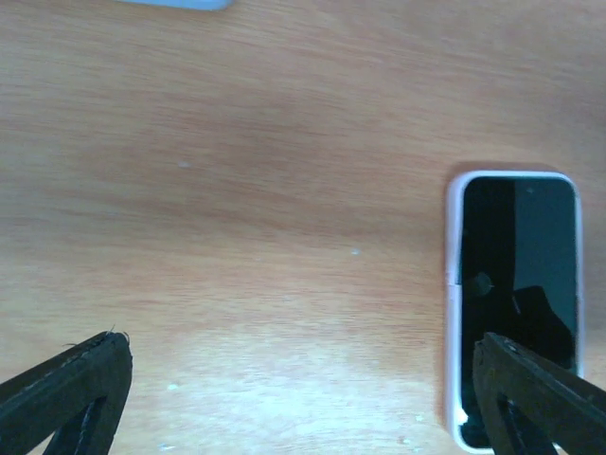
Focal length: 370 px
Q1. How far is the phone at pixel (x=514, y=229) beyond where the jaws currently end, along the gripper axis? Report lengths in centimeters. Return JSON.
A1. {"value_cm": 11.1}

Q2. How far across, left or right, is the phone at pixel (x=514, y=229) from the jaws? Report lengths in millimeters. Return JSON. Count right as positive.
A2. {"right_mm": 115}

